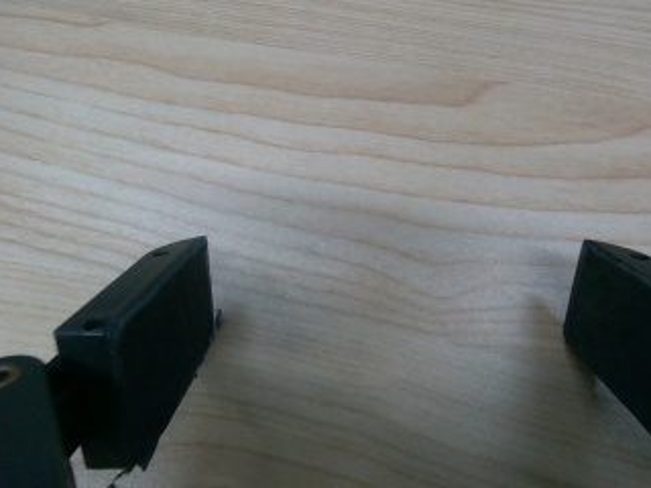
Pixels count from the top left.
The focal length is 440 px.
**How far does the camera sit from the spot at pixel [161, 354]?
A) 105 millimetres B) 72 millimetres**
B) 72 millimetres

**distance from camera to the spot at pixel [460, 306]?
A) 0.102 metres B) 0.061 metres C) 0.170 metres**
A) 0.102 metres

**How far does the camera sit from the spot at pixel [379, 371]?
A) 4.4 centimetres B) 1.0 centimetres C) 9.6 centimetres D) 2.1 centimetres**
C) 9.6 centimetres

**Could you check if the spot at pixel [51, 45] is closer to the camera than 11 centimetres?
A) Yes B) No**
B) No

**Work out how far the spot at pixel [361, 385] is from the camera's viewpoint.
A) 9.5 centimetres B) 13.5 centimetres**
A) 9.5 centimetres

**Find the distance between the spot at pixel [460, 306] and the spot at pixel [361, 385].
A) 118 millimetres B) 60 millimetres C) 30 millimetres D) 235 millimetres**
C) 30 millimetres

